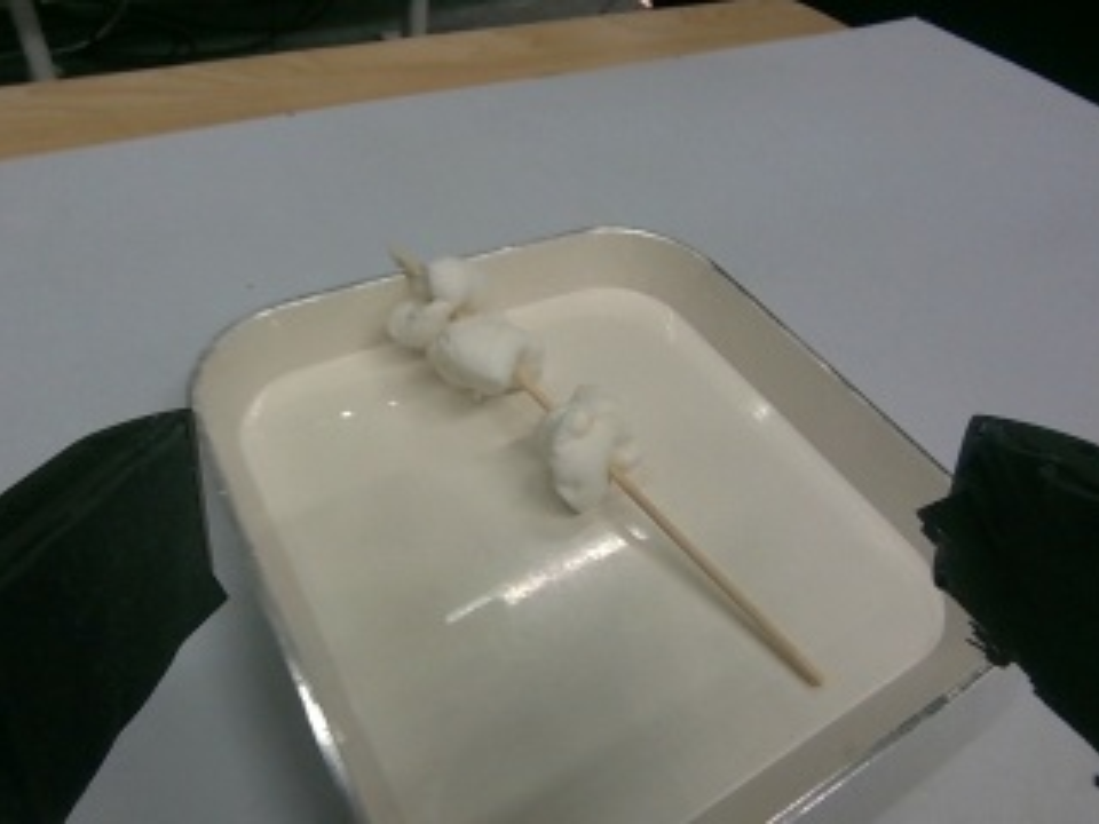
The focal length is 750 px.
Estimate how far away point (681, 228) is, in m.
0.269
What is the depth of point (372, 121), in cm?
29.5
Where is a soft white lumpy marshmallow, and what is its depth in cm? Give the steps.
Position in the image: (482, 351)
Opposite edges: (427, 355), (540, 355)
Apparent size = 540 - 427 = 113 px
True size ≈ 3.0 cm
Distance from the camera = focal length × true size / apparent size = 750 × 3.0 / 113 = 19.9 cm
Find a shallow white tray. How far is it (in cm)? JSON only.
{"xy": [540, 681], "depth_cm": 15.0}
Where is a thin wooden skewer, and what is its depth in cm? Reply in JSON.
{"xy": [771, 636], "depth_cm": 16.0}
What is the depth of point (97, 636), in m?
0.070
